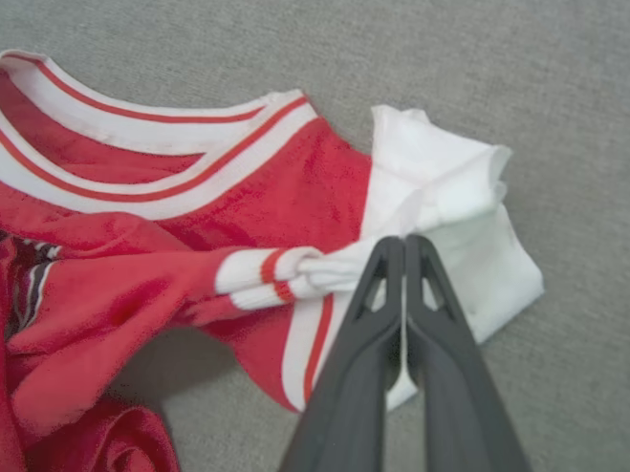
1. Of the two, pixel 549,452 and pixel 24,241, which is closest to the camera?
Pixel 549,452
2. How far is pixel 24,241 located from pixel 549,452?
~20.3 cm
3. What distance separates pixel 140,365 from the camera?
~19.6 cm
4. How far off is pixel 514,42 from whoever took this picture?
~18.0 cm
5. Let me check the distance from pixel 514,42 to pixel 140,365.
~19.9 cm
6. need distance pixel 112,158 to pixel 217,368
~10.1 cm
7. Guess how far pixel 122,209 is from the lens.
~18.9 cm
